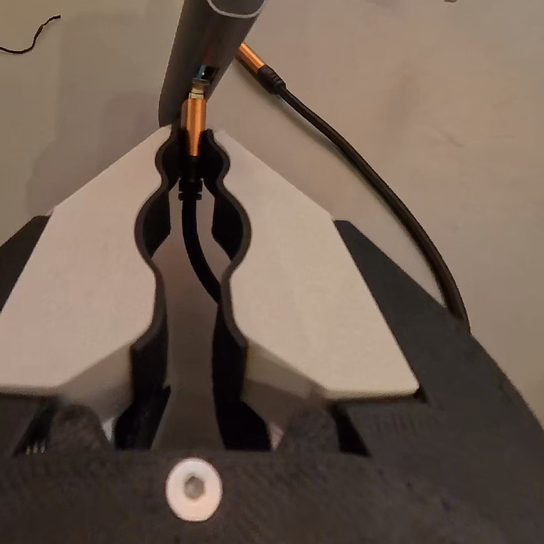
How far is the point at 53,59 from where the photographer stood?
0.691 feet

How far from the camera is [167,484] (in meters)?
0.06

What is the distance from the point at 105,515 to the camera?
0.169 ft

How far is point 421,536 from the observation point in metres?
0.06

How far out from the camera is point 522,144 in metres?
0.19

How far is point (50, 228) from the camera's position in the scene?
8.5 cm

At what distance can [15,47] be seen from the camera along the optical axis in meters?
0.21
